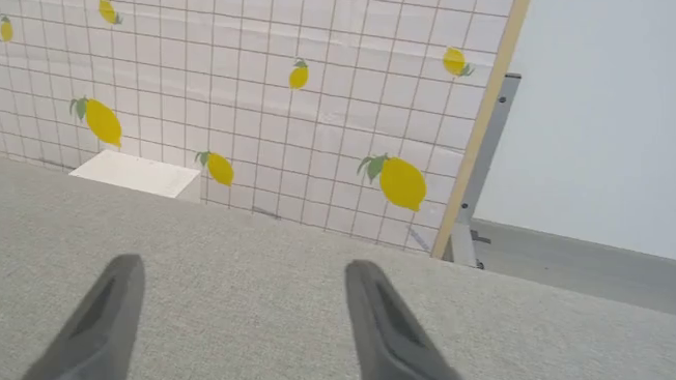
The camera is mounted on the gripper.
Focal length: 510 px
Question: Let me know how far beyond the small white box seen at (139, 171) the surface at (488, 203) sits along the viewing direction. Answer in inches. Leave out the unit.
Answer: 6.6

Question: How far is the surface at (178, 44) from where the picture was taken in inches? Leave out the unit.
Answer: 34.7

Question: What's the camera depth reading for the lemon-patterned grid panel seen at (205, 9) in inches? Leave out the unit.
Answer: 33.4

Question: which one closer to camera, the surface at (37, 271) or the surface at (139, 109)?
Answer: surface at (37, 271)

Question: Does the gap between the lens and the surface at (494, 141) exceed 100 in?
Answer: no

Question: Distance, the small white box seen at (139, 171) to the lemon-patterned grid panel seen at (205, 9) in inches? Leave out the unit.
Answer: 12.9

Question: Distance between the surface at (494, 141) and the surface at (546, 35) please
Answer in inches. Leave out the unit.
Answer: 7.7

